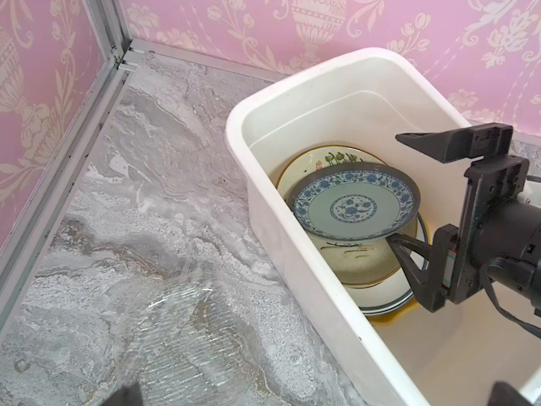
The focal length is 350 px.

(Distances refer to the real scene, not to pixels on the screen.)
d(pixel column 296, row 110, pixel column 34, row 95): 35.1 centimeters
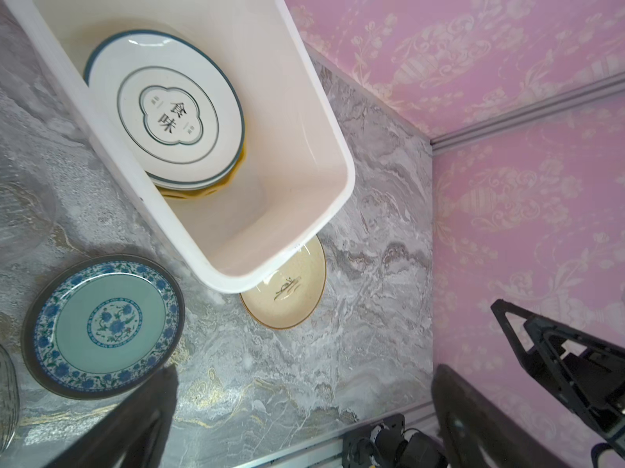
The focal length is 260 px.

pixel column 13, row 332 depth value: 25.9 centimeters
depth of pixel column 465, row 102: 72.5 centimeters
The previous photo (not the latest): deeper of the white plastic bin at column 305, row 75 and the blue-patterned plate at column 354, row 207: The blue-patterned plate
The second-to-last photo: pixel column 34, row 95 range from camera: 50.0 centimeters
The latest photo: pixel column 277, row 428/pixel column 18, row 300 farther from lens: Pixel column 277, row 428
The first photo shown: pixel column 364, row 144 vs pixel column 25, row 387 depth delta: 8.3 centimeters
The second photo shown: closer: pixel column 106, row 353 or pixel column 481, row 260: Pixel column 106, row 353
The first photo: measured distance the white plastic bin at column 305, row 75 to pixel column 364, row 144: 14.9 centimeters
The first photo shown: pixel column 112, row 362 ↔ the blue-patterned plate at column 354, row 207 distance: 31.2 centimeters
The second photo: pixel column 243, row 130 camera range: 37.5 centimeters
